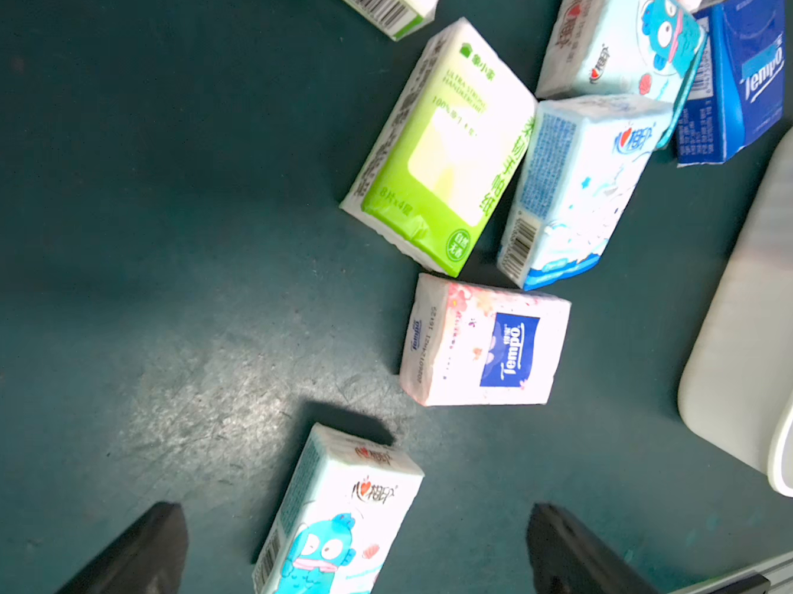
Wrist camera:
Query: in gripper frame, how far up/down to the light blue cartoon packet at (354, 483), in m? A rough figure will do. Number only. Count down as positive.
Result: 0.05
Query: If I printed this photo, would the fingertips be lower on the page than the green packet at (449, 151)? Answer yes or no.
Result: Yes.
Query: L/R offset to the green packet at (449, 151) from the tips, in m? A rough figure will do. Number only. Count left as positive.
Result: -0.03
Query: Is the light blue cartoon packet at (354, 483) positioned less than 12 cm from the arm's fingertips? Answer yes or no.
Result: Yes.
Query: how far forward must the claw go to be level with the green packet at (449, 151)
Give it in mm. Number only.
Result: 90
